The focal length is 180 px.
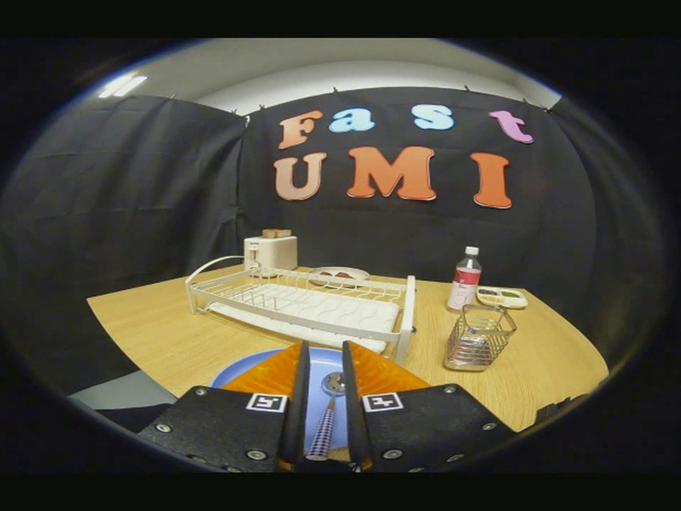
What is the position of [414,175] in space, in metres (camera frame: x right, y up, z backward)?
(0.313, 0.353, -0.713)

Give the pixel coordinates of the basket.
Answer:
(479, 339)

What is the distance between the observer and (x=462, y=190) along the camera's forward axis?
0.65 metres

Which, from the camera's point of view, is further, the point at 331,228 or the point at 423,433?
the point at 331,228

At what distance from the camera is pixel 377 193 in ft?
2.52

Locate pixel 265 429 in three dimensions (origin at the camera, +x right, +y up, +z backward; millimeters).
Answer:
(-26, -59, -38)

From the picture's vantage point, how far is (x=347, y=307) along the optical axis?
394 mm

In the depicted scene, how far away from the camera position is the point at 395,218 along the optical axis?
744 mm

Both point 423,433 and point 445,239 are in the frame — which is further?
point 445,239

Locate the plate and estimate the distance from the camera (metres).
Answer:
(323, 365), 0.207 metres

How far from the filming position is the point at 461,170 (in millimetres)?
640

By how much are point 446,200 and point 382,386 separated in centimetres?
79.2

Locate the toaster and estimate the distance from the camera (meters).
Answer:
(269,252), 0.584 meters

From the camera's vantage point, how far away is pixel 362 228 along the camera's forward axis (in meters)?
0.79

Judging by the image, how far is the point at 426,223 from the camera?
70.0 cm

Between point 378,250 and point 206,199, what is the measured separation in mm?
1001

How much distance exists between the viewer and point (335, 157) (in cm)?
82.3

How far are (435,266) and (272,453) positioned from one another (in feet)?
2.54

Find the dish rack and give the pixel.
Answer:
(301, 305)

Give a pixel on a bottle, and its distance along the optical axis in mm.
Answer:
(464,279), 369 mm

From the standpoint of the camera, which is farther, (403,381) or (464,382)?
(464,382)

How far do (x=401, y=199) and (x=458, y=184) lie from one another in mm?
262

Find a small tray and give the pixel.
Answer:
(502, 297)
